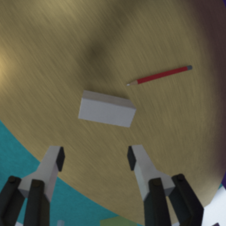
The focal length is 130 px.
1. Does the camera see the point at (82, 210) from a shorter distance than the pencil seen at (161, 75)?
Nope.
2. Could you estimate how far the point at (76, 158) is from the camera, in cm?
22.8cm.
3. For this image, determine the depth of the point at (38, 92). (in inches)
6.5in.
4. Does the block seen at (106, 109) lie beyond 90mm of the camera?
Yep.
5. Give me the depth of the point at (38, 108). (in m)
0.175m.
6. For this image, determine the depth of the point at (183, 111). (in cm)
21.4cm.
